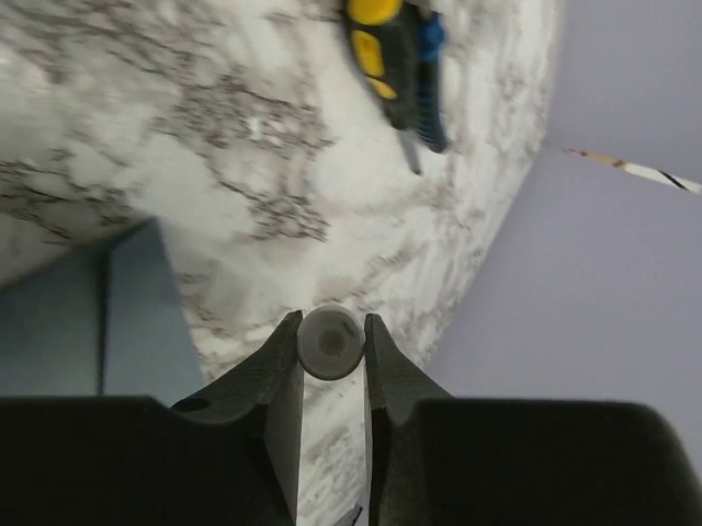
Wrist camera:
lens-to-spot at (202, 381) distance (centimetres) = 20
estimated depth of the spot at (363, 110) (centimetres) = 21
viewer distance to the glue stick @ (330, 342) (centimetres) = 12
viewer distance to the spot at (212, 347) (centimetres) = 19
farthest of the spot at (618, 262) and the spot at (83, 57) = spot at (618, 262)
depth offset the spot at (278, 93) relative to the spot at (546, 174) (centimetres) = -62
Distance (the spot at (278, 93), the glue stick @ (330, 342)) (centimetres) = 10
